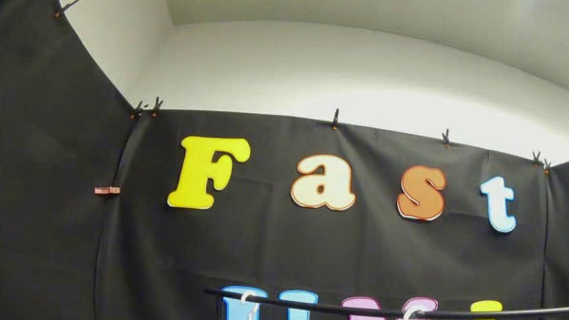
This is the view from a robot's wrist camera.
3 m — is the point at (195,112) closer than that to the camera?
yes
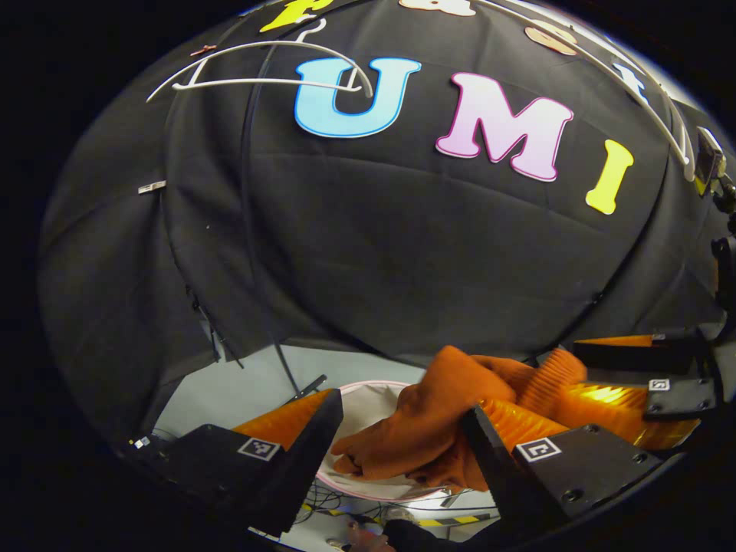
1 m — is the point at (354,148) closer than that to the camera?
yes
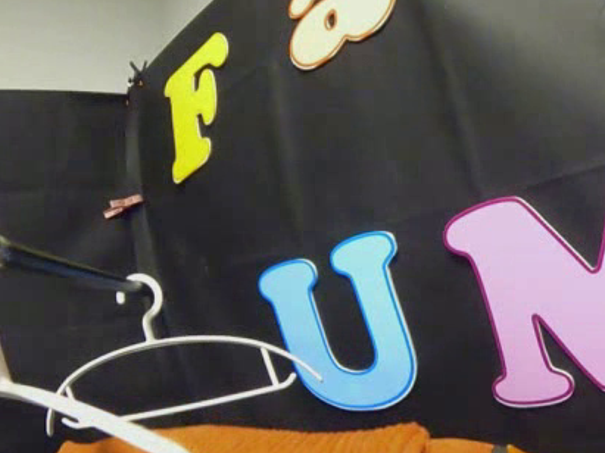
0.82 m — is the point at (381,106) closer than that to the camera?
yes
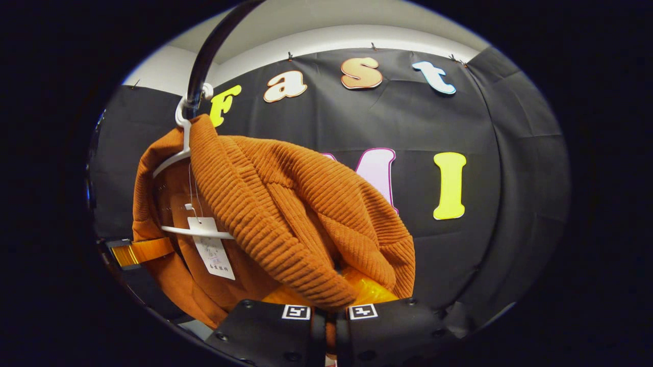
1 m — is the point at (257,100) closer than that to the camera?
yes
